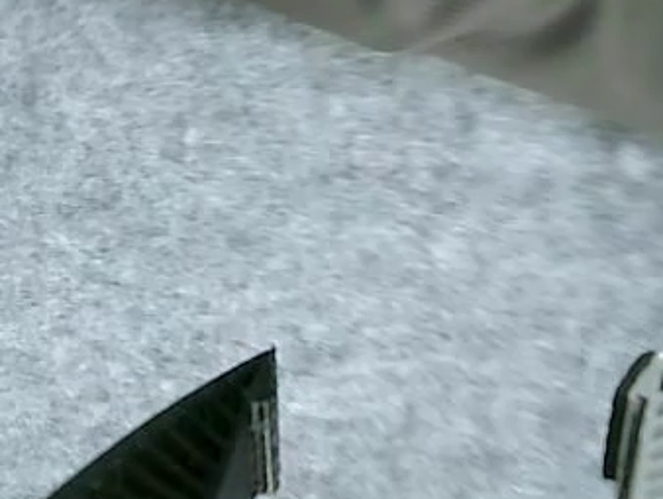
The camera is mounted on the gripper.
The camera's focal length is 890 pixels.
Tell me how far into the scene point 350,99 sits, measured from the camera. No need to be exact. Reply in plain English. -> The camera sees point 350,99 at a depth of 18 centimetres.
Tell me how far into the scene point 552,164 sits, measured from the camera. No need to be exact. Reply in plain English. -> The camera sees point 552,164 at a depth of 19 centimetres.
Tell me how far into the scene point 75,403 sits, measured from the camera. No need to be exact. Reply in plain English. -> The camera sees point 75,403 at a depth of 21 centimetres.
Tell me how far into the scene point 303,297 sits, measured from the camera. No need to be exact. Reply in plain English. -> The camera sees point 303,297 at a depth of 20 centimetres.
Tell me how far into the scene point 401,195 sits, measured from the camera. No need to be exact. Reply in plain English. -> The camera sees point 401,195 at a depth of 19 centimetres.
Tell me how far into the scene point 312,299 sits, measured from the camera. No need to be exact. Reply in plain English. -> The camera sees point 312,299 at a depth of 20 centimetres.
